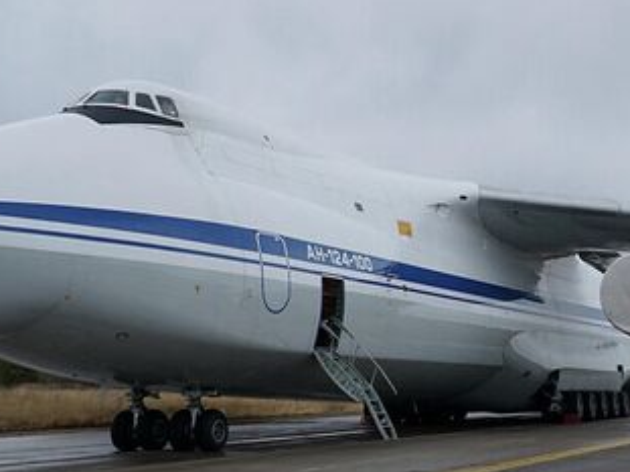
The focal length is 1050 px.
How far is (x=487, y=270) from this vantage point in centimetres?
1950

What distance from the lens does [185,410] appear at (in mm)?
14397

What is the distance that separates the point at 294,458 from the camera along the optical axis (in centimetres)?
1248

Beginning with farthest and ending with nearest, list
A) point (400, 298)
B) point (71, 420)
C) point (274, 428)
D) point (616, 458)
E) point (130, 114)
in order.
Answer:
1. point (71, 420)
2. point (274, 428)
3. point (400, 298)
4. point (130, 114)
5. point (616, 458)

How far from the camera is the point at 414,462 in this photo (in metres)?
11.4

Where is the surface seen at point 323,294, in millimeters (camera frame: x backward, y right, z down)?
(-15207, 121, 855)

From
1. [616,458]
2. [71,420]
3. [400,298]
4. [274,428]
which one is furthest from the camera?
[71,420]

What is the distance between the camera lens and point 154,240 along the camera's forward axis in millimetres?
12602

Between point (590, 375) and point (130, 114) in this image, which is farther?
point (590, 375)

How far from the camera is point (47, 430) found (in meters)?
23.3

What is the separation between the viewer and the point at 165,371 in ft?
44.5

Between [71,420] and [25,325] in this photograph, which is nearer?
[25,325]

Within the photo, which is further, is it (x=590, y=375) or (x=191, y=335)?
(x=590, y=375)

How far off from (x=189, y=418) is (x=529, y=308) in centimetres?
895

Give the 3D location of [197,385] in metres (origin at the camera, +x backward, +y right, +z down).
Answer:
(-14.17, -1.58, 2.02)

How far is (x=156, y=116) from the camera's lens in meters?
14.0

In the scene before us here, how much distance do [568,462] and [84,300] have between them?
5653 millimetres

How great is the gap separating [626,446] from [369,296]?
4523mm

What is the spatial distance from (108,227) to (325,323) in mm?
4297

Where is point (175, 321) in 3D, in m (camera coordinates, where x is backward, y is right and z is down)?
(-12.79, -1.69, 1.03)

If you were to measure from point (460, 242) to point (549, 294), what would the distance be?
11.5ft

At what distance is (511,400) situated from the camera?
21183 mm

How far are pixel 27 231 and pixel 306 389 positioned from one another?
6021 millimetres
